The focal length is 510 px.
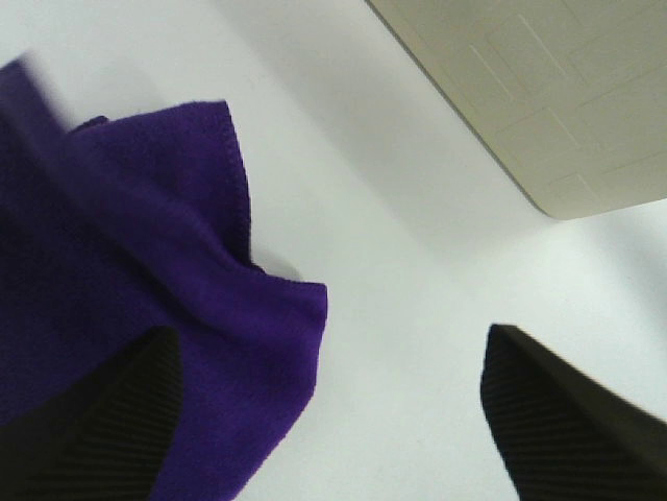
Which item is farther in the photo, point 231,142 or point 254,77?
point 254,77

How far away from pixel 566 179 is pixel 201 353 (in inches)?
9.12

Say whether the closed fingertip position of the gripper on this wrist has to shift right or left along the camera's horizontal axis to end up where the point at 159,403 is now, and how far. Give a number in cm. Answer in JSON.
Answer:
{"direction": "left", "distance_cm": 3.5}

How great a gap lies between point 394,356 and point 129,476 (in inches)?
6.91

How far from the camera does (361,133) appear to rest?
284 mm

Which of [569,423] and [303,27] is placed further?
[303,27]

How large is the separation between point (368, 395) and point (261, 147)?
0.421ft

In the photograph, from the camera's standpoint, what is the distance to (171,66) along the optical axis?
239 millimetres

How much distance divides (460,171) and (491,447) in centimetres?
15.5

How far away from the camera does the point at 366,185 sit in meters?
0.28

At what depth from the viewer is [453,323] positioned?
0.28 metres

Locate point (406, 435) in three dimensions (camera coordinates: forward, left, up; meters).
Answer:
(0.246, -0.036, -0.099)

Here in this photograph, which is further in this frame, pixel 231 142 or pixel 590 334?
pixel 590 334

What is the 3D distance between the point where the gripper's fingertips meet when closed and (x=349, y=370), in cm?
12.5

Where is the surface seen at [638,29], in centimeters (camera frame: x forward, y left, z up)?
(22.5, -13.3, 8.6)

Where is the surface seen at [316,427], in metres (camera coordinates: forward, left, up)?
(0.225, 0.007, -0.087)

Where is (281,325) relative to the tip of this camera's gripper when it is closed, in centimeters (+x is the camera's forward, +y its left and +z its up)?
(9.7, 2.1, -1.0)

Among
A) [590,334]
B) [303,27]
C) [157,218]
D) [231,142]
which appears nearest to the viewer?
[157,218]

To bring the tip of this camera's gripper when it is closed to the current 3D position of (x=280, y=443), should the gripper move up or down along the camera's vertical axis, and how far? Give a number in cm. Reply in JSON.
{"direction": "down", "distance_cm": 5.8}

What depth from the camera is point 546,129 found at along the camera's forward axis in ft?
0.96

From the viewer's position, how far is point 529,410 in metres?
0.10

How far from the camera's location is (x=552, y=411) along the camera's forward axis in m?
0.09

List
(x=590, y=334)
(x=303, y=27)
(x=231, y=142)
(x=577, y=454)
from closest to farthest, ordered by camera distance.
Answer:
(x=577, y=454), (x=231, y=142), (x=303, y=27), (x=590, y=334)

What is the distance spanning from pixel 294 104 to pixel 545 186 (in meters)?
0.17

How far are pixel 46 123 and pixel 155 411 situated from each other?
147mm

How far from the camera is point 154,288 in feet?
0.64

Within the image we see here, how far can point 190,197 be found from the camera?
8.28 inches
